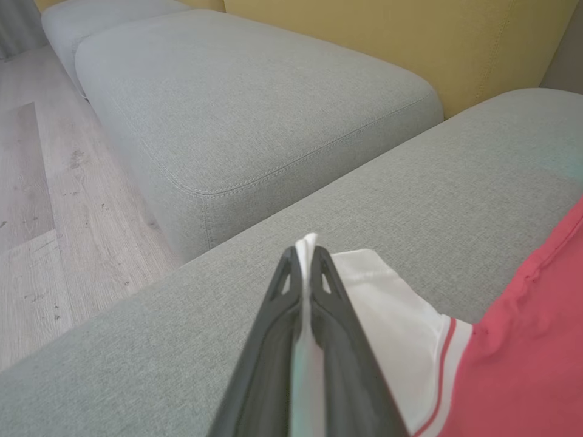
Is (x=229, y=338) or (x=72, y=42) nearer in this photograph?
(x=229, y=338)

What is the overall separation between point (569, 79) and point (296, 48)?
65.5 centimetres

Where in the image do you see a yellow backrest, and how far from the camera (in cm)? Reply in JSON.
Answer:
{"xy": [401, 43], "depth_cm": 65.5}

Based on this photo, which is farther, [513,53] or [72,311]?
[72,311]

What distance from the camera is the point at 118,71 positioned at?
73.0cm

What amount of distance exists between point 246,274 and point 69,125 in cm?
155.2

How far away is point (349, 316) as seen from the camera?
0.240 ft

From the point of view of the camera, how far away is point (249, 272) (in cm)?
25.8

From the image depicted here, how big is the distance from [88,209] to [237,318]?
3.096ft

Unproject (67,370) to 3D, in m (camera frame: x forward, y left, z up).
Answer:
(0.218, 0.168, -0.114)

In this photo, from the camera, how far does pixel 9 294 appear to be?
73.9cm

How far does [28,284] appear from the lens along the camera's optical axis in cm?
75.7

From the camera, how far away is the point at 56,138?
130.3cm

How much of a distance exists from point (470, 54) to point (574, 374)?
23.58 inches

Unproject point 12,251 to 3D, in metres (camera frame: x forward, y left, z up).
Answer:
(0.845, 0.795, -0.094)

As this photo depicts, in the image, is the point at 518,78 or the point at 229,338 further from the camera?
the point at 518,78

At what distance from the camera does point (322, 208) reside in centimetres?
31.6

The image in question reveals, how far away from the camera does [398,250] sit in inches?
9.70
